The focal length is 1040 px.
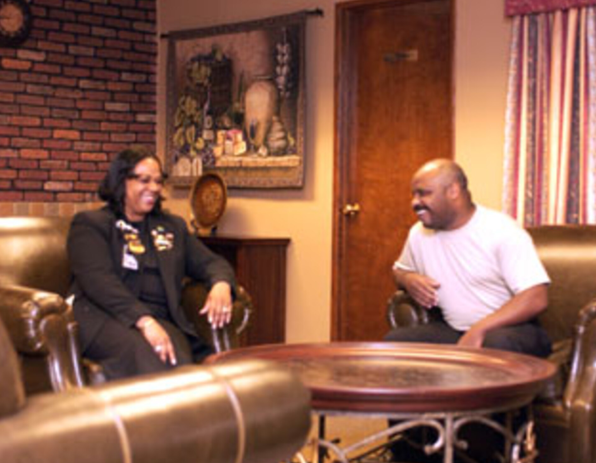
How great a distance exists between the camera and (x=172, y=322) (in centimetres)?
380

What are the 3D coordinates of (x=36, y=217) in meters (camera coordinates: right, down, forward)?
(-1.03, -0.05, 4.08)

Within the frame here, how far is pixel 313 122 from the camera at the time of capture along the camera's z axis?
609 cm

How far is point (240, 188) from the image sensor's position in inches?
256

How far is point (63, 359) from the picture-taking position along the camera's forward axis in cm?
319

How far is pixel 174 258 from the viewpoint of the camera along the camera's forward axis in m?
3.86

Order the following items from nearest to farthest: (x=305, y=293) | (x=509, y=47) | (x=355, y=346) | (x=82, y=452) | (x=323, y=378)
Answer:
(x=82, y=452)
(x=323, y=378)
(x=355, y=346)
(x=509, y=47)
(x=305, y=293)

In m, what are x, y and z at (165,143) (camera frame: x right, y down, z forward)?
(-0.91, -0.60, 7.05)

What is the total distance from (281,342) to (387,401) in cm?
375

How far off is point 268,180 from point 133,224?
2.47 meters

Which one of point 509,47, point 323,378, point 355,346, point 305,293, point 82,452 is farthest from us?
point 305,293

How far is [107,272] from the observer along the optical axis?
3.64 metres

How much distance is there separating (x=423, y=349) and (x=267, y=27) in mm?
3570

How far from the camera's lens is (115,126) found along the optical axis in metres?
6.90

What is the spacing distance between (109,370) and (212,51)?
3.62 m

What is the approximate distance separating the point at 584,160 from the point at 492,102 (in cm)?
63

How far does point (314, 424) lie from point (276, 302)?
5.78ft

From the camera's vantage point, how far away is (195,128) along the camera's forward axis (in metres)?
6.74

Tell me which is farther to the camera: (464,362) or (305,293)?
(305,293)

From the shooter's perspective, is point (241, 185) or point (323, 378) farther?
point (241, 185)

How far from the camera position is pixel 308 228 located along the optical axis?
20.1 feet

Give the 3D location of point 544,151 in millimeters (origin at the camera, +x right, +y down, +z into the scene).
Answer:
(1170, -380, 4918)
